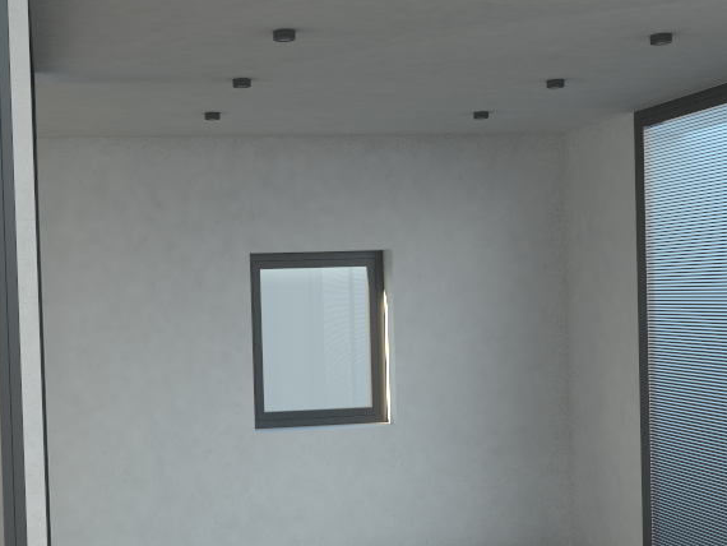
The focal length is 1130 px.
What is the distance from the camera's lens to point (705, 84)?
18.8 ft

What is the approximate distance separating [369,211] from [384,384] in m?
1.12

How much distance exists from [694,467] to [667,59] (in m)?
2.20

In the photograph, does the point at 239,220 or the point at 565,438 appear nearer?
the point at 239,220

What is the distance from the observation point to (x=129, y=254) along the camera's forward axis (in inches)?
262

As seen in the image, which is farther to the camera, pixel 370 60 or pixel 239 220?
pixel 239 220

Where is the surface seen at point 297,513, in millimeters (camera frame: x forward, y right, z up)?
(6894, -403, -1478)

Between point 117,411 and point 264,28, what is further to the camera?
point 117,411

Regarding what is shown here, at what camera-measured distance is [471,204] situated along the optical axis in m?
7.24

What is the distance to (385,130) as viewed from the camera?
686 centimetres

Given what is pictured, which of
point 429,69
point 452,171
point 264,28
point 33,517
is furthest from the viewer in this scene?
point 452,171

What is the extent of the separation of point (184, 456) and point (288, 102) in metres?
2.31

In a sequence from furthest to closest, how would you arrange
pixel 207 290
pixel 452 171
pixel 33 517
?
1. pixel 452 171
2. pixel 207 290
3. pixel 33 517

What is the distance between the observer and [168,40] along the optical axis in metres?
4.17

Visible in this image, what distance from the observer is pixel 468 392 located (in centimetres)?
721

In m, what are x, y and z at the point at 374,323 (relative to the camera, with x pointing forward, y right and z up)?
(7.26, 0.07, -0.32)

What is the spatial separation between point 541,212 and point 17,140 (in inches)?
193

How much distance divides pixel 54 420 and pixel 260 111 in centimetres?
221

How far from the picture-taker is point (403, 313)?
7104 mm

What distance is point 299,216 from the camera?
22.7 feet

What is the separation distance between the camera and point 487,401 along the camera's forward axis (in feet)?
23.8

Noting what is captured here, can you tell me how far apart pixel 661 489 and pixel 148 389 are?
296 cm

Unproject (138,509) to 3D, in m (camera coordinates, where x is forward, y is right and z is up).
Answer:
(6.63, -1.34, -1.42)
